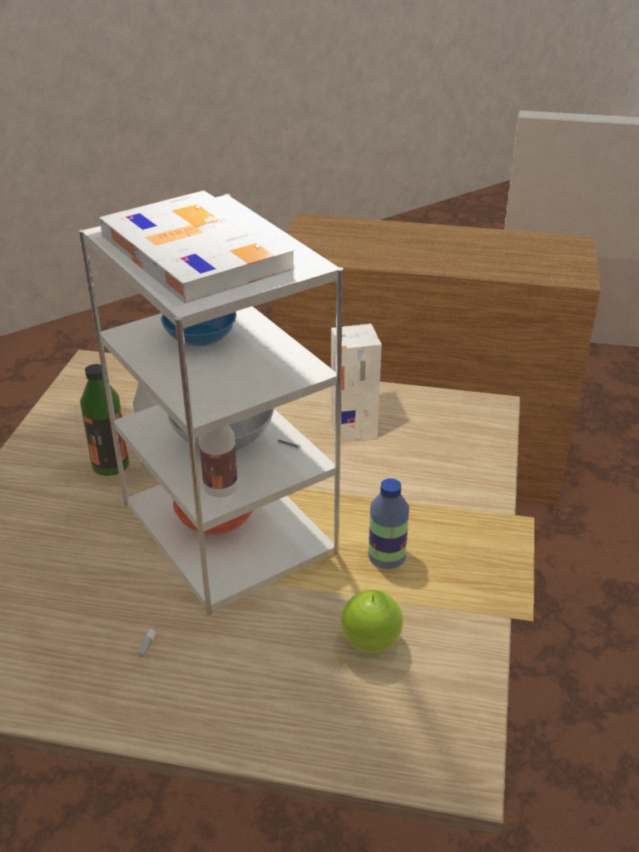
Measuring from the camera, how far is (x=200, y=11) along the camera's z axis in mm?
3494

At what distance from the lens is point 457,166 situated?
4.709 metres

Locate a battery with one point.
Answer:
(146, 642)

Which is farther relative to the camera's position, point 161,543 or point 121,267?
point 161,543

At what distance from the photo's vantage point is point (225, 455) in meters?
1.211

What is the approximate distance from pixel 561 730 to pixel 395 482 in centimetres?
115.7

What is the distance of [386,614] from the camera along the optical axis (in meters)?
1.208

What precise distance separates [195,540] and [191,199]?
509 millimetres

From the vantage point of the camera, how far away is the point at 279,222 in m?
4.202

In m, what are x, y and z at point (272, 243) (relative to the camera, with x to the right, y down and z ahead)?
(-0.057, -0.222, 1.121)

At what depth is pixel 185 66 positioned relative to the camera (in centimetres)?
356.7

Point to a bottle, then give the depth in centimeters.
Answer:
[101,423], 149.2 centimeters

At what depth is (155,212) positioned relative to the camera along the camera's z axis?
1198mm

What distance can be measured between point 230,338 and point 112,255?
8.33 inches

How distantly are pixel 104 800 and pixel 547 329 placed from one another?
5.252 ft

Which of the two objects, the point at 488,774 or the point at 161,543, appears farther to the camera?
the point at 161,543

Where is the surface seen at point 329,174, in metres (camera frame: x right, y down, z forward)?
(0.044, -1.159, 4.239)

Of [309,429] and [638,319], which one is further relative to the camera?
[638,319]

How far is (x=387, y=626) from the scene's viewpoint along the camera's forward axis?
1.204m
